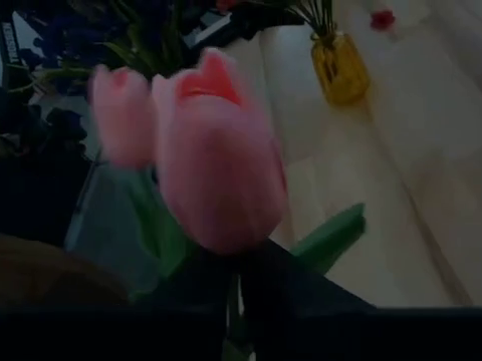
Operator: If we cropped this photo down to only its left half, would the yellow vase still be in it?
Robot: No
Operator: Which way should the camera turn, left or right, for the yellow vase to still be visible after whatever is at the centre of the current view has left the frame?
Robot: Right
